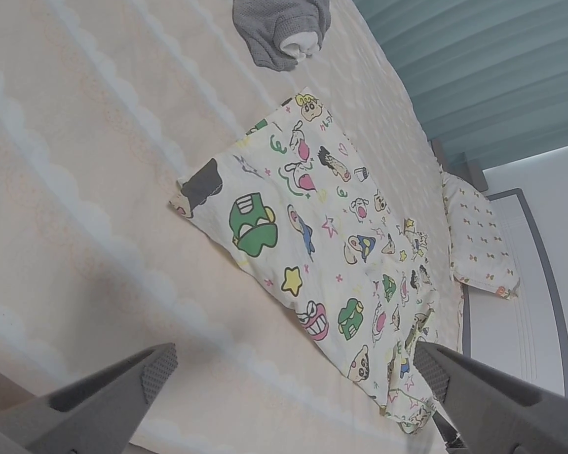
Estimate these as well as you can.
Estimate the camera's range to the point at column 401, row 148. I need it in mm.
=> 716
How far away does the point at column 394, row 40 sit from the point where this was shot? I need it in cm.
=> 119.0
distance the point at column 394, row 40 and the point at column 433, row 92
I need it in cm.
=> 40.7
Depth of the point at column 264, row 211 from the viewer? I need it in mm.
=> 192
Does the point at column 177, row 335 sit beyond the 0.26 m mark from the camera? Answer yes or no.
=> no
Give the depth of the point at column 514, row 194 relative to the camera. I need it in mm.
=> 1232
